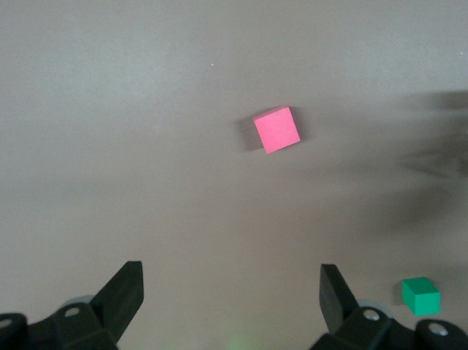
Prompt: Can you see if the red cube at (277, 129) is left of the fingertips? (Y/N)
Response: N

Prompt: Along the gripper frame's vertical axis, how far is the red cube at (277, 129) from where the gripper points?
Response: 3.7 inches up

